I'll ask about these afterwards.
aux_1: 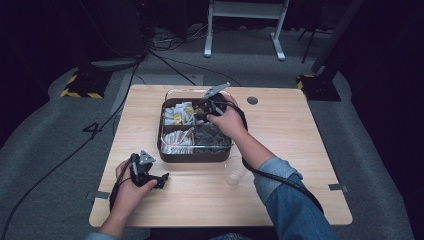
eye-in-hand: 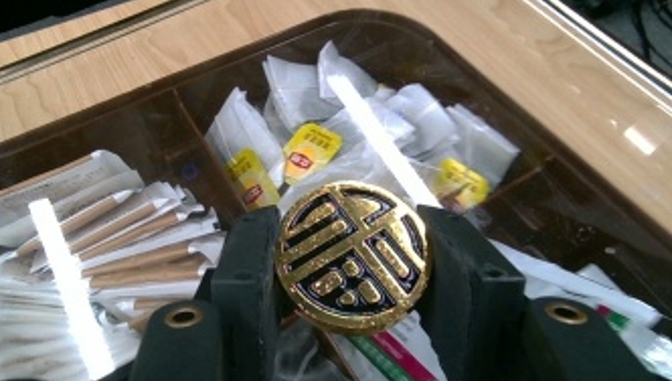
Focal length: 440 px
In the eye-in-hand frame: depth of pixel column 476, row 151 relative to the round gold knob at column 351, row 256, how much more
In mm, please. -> 122
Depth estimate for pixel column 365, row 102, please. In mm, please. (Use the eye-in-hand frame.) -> 224
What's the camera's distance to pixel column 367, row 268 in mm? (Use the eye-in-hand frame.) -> 91
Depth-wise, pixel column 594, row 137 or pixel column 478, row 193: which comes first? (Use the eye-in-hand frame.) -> pixel column 478, row 193
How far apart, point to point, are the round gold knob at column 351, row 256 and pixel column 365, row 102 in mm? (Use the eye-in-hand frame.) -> 144
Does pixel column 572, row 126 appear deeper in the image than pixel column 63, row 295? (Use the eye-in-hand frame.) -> Yes.
